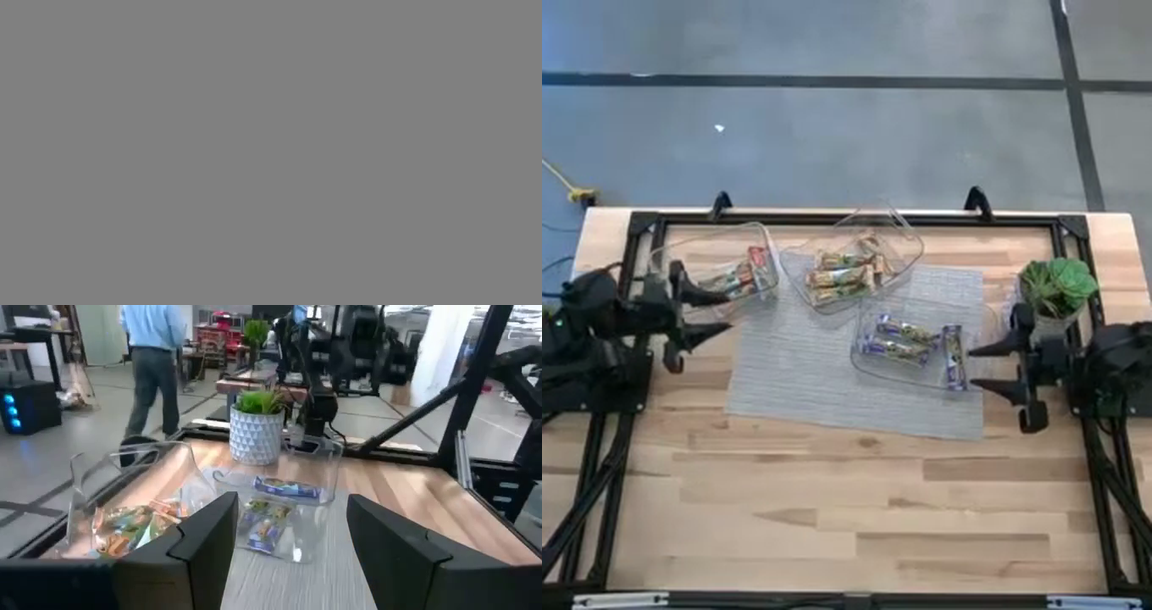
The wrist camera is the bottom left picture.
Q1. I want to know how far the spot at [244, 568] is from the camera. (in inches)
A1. 14.3 inches

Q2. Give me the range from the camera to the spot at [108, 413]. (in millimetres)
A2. 3926 millimetres

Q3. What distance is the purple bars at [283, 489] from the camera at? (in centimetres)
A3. 55.6 centimetres

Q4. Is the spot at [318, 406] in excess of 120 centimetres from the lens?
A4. No

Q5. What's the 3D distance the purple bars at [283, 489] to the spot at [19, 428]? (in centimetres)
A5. 366.5 centimetres

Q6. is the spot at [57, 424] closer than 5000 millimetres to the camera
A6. Yes

